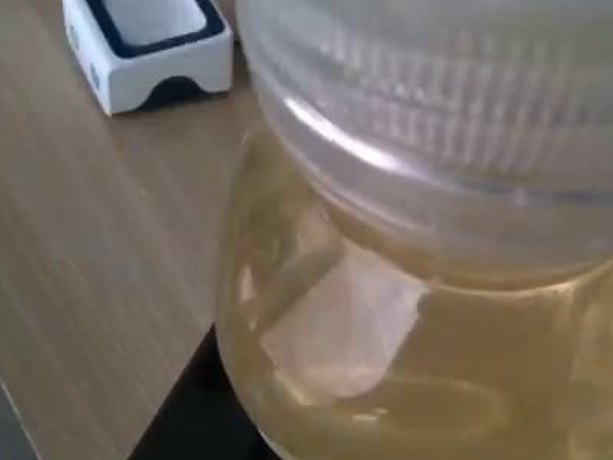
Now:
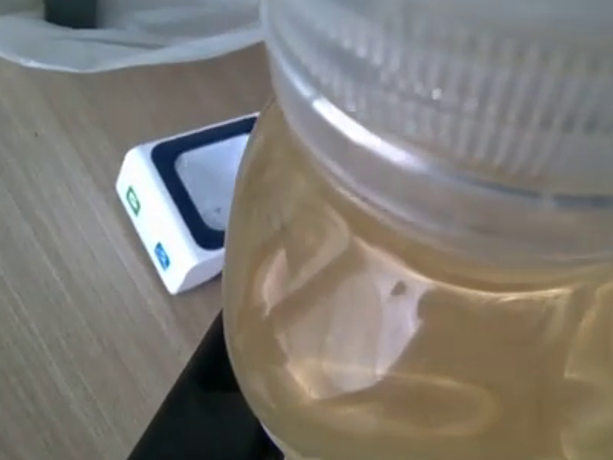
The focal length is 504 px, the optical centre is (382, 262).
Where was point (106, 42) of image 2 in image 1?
out of view
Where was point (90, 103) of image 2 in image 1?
out of view
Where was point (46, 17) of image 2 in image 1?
out of view
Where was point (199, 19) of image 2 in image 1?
out of view
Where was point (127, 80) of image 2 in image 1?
out of view
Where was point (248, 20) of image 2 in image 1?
out of view
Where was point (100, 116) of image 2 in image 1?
out of view
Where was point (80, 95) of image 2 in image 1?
out of view
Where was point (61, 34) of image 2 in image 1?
out of view
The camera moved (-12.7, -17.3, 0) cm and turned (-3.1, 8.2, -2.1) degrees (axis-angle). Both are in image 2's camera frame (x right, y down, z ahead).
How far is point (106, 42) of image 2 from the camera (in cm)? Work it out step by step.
Match in image 1: out of view, so can't triangulate
Depth by eye ≈ 38.2 cm
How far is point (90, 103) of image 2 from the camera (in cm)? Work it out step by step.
Match in image 1: out of view, so can't triangulate
Depth by eye ≈ 38.6 cm
